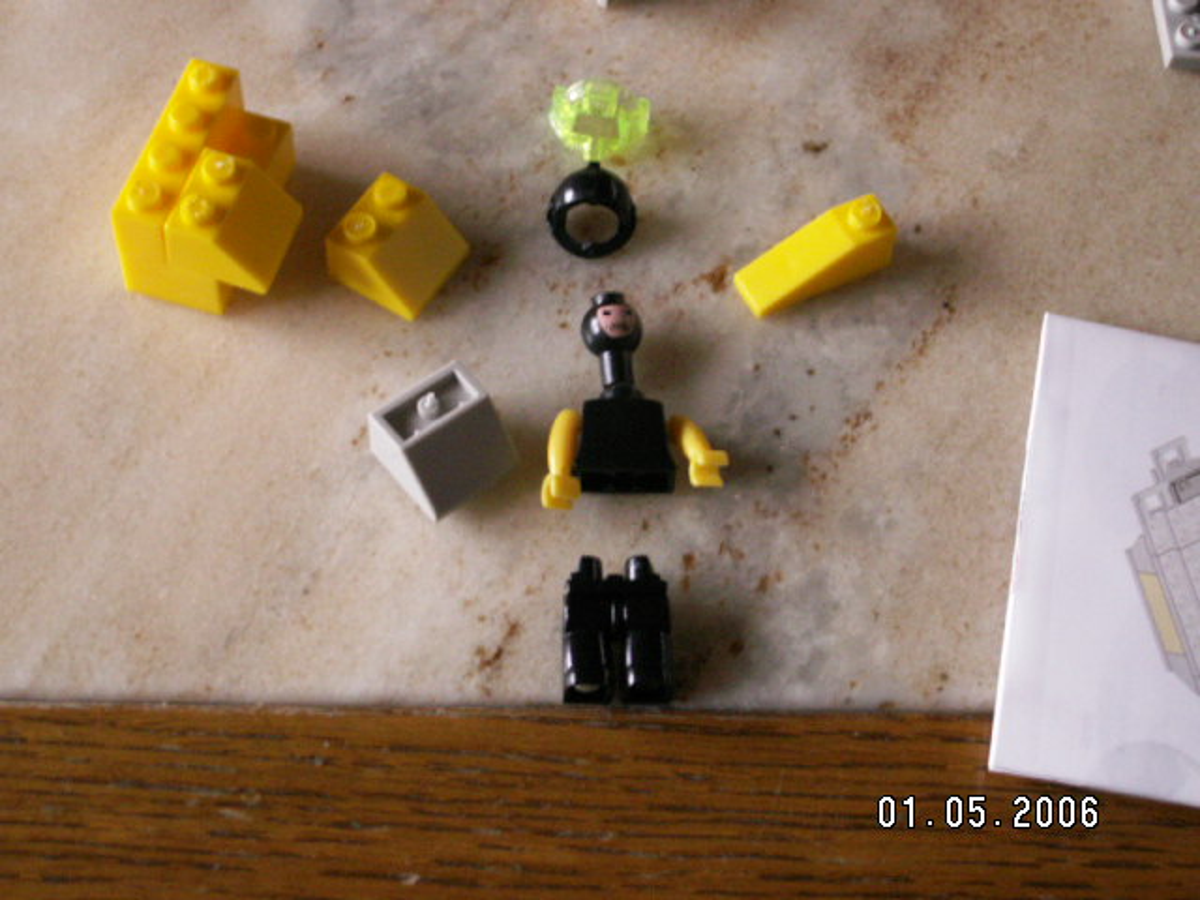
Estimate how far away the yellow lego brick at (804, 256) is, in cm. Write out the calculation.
Opposite edges: (740, 297), (892, 220)
Physical size: about 2.7 cm
Size in pixels = sqrt((892 - 740)^2 + (297 - 220)^2) = 170 px
Focal length: about 2150 px
Depth = focal length * physical size / size in pixels = 2150 * 2.7 / 170 = 34.1 cm
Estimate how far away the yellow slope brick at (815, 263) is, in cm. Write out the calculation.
Opposite edges: (740, 297), (892, 220)
Physical size: about 2.7 cm
Size in pixels = sqrt((892 - 740)^2 + (297 - 220)^2) = 170 px
Depth = focal length * physical size / size in pixels = 2150 * 2.7 / 170 = 34.1 cm
